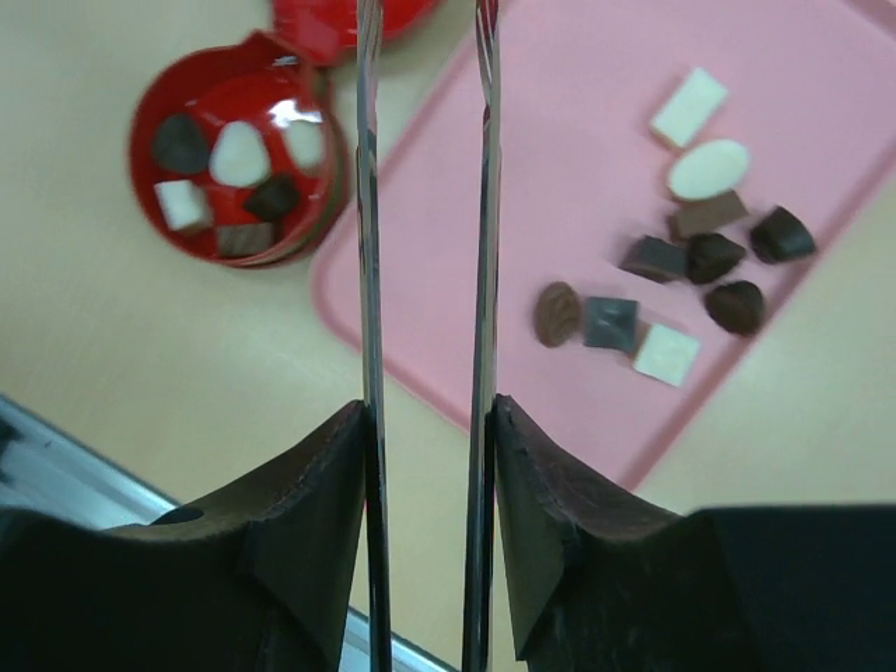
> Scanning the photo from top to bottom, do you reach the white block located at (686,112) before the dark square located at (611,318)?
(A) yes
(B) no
(A) yes
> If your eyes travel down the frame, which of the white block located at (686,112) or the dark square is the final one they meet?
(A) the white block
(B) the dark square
(B) the dark square
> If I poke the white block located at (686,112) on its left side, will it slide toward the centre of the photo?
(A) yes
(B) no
(B) no
